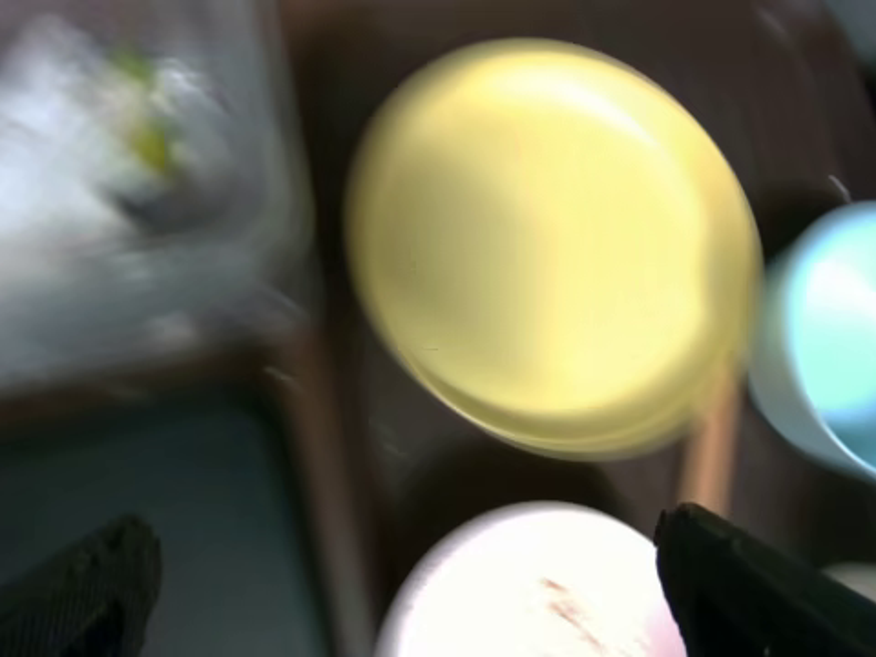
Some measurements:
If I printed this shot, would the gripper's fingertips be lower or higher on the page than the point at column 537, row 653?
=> higher
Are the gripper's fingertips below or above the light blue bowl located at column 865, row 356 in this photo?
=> below
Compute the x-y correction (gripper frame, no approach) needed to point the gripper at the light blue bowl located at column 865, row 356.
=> right 230 millimeters / down 68 millimeters
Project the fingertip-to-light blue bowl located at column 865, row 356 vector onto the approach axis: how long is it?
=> 185 millimeters
